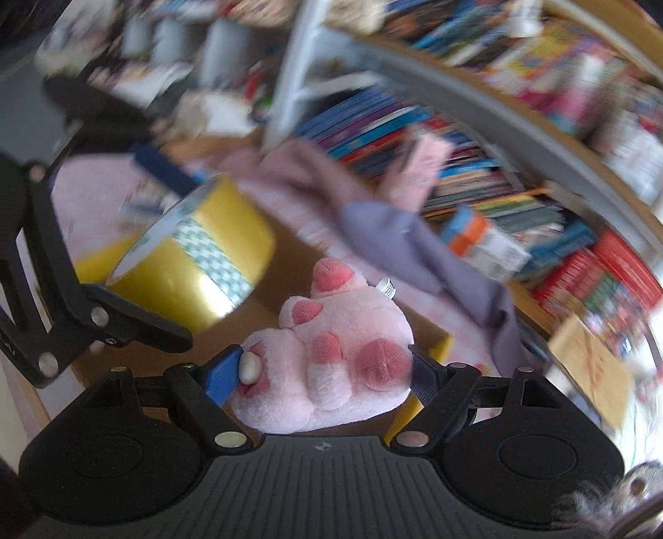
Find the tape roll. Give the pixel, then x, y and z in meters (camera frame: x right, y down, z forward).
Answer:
(195, 265), at (-0.052, -0.004, 0.122)

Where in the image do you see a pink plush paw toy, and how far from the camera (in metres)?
[331,357], 0.119 metres

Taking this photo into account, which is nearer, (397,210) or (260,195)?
(397,210)

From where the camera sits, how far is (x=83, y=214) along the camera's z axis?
360mm

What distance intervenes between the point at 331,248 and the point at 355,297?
13.48 inches

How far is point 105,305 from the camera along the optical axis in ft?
0.314

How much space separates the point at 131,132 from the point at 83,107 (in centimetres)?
3.6

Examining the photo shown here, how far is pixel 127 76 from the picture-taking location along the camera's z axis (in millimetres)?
663

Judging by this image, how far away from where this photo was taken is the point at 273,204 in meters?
0.520

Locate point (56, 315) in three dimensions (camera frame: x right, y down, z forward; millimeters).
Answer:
(-91, 13, 77)

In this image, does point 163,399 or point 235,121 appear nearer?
point 163,399

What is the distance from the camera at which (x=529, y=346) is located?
0.434m

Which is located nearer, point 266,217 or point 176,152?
point 266,217

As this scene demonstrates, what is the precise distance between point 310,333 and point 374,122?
565mm

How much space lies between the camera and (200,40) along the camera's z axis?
3.149ft

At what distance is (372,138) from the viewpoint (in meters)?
0.585

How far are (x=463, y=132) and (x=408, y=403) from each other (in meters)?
0.496

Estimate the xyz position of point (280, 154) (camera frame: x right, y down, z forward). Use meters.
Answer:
(-0.074, -0.221, 0.531)

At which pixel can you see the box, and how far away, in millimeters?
[441, 348], 227 millimeters

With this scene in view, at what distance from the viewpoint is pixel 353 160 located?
2.058 ft
